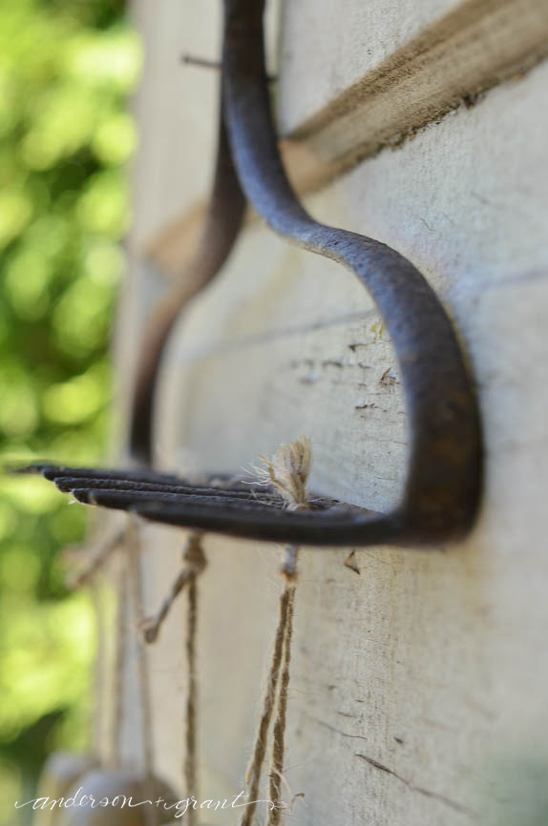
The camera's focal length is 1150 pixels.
- Which is nearer to us in this shot, the hanging twine at 280,716 or the knot in twine at 177,586?
- The hanging twine
- What's the distance to the frayed twine end at 289,472 from the camera position?
- About 266 millimeters
- Give me the width of the frayed twine end at 289,472, please.
- About 13 millimeters
- how far the frayed twine end at 289,472 from the hanging twine at 280,716
- About 57 millimeters
